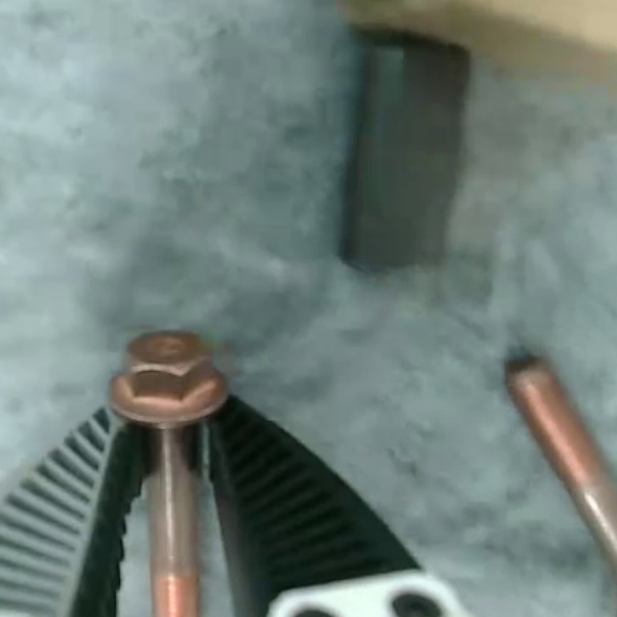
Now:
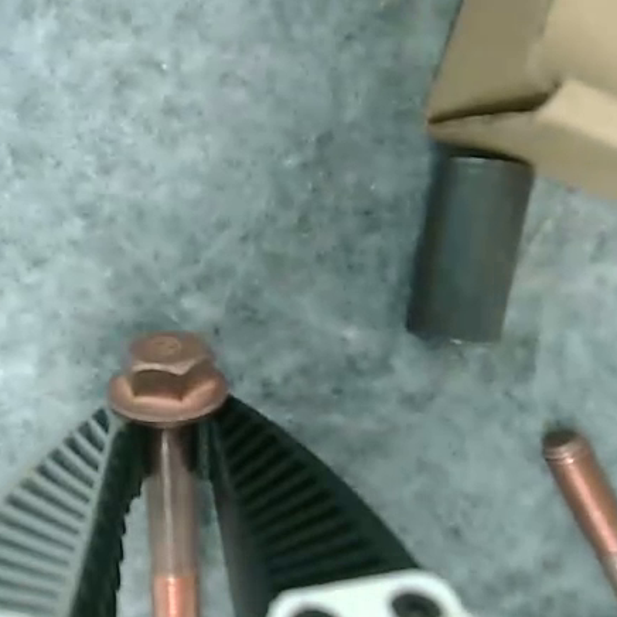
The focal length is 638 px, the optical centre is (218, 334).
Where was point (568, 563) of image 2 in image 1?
[533, 493]
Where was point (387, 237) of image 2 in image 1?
[313, 151]
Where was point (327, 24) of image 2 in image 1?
out of view
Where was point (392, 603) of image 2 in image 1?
on the gripper
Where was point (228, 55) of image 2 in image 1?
out of view
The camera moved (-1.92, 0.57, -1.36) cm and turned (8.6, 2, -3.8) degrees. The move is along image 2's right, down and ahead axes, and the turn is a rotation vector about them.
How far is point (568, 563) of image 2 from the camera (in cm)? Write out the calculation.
Match in image 1: (533, 493)
Lens distortion: small
Without the rotation = (533, 493) rotated by (-8.6, -2, 3.8) degrees = (507, 617)
Parallax in x = 507 - 568 = -61 px
Pixels from centre = 507 - 218 = 289 px
Depth = (focal length · move right - pixels from centre · move ahead) / parallax = (638 · (-1.92) - 289 · (-1.36)) / (-61) = (-1224.96 - (-393.04)) / (-61) = -831.92 / (-61) = 13.6 cm
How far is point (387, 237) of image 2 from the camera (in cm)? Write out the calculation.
Match in image 1: (313, 151)
Lens distortion: small
Without the rotation = (313, 151) rotated by (-8.6, -2, 3.8) degrees = (296, 257)
Parallax in x = 296 - 387 = -91 px
Pixels from centre = 296 - 218 = 78 px
Depth = (focal length · move right - pixels from centre · move ahead) / parallax = (638 · (-1.92) - 78 · (-1.36)) / (-91) = (-1224.96 - (-106.08)) / (-91) = -1118.88 / (-91) = 12.3 cm
